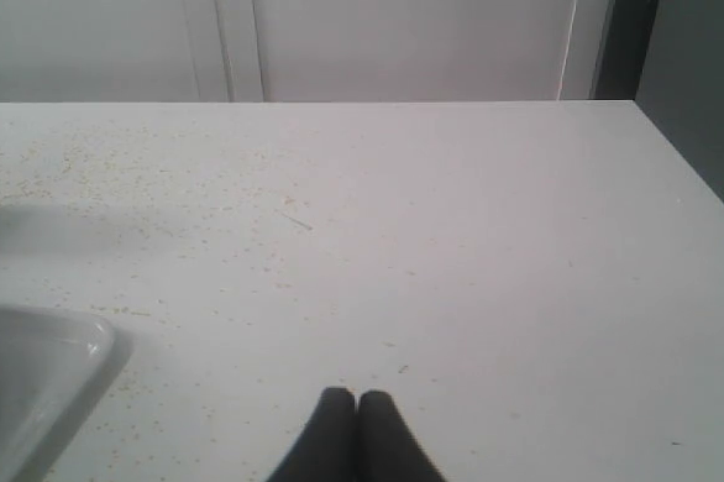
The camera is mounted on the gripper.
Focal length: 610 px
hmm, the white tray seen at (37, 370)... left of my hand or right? Left.
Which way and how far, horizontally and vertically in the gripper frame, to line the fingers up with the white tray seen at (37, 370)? 18.4 centimetres left / 11.0 centimetres down.
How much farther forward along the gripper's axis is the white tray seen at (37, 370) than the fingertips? 21.8 centimetres.
